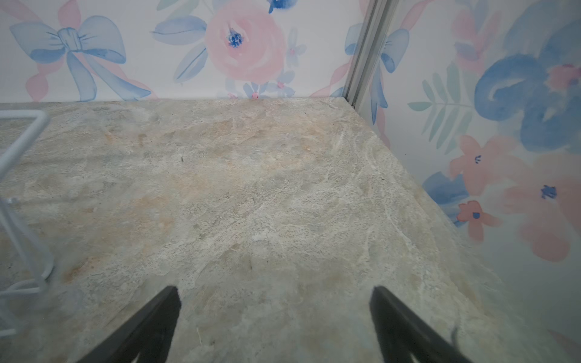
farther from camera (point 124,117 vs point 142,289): point 124,117
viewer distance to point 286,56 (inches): 15.6
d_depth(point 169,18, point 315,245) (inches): 5.0
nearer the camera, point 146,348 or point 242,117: point 146,348
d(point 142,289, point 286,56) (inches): 16.0
